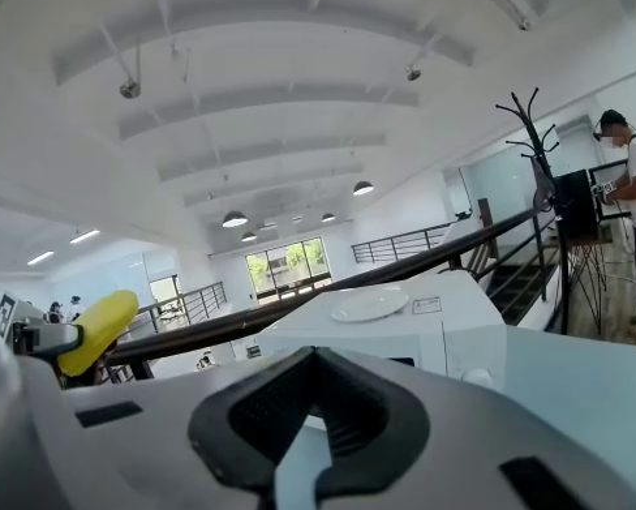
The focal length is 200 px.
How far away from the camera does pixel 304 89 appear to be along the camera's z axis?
8.623 ft

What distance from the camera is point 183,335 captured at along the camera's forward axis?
0.53 m

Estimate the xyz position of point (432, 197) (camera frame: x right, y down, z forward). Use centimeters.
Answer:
(270.4, -134.2, 416.8)

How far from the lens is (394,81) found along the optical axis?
2677 millimetres

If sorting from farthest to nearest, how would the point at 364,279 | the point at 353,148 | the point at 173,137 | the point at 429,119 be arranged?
the point at 353,148 → the point at 429,119 → the point at 173,137 → the point at 364,279

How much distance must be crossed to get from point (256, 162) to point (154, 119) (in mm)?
2417

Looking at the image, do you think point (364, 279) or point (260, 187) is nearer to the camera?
point (364, 279)

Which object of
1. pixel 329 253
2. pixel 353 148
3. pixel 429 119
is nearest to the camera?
pixel 429 119

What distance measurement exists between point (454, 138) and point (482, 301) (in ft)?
14.40

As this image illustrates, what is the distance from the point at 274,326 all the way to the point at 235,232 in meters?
6.54

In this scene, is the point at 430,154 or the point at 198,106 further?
the point at 430,154

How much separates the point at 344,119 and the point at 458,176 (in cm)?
338.0

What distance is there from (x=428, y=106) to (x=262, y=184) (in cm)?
443.5

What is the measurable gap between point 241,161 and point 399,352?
4.50 meters

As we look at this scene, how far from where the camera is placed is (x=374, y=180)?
19.473 ft

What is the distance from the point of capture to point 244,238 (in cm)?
611.3

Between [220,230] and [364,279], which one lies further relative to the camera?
[220,230]

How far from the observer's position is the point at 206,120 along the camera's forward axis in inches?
101.43

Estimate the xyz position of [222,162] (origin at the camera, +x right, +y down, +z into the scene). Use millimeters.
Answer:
(-2035, -1946, 3684)

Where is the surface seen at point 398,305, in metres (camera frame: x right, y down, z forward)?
(0.140, 0.090, 0.327)

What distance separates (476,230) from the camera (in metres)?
2.89

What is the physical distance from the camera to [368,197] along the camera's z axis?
6410 millimetres

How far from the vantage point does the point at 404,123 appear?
4.02m
